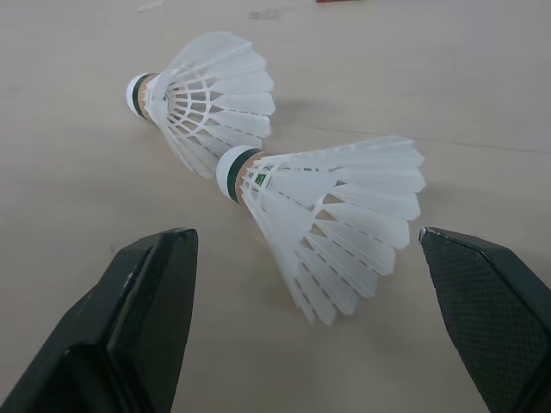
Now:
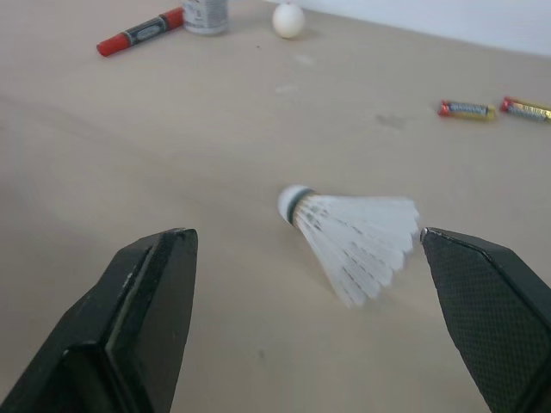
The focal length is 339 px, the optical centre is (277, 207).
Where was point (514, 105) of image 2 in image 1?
out of view
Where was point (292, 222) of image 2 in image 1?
moved
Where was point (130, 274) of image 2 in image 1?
on the gripper
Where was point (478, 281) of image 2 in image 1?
on the gripper
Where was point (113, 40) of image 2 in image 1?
out of view
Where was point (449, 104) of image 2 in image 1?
out of view
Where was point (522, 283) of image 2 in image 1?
on the gripper
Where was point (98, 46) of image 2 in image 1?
out of view
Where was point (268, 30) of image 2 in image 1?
out of view
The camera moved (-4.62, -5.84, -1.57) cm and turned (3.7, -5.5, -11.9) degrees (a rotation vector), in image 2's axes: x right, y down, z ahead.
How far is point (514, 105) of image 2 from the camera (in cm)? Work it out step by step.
Same point in image 1: out of view, so can't triangulate
Depth by eye ≈ 32.6 cm
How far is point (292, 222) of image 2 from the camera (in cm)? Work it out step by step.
Same point in image 1: it moved, so can't triangulate
Depth by eye ≈ 20.7 cm
